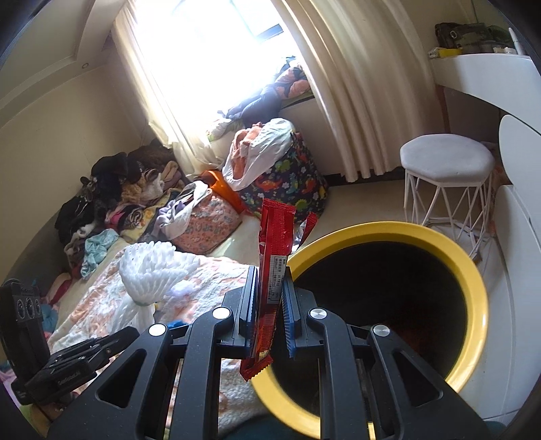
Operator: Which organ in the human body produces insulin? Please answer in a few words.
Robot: The pancreas
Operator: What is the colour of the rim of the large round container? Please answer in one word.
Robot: Yellow
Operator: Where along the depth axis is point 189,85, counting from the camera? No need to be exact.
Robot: 60 inches
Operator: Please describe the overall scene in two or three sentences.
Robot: The photo shows a cluttered room with a bright window, pale curtains, and piles of clothes and bags. In the foreground, a dark gripper holds a shiny wrapper in front of a large round container with a dark interior. A round stool with a wire-like base stands in the background.
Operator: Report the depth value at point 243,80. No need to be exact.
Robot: 63 inches
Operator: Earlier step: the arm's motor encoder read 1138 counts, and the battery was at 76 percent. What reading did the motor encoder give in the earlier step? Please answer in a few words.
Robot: 1138 counts
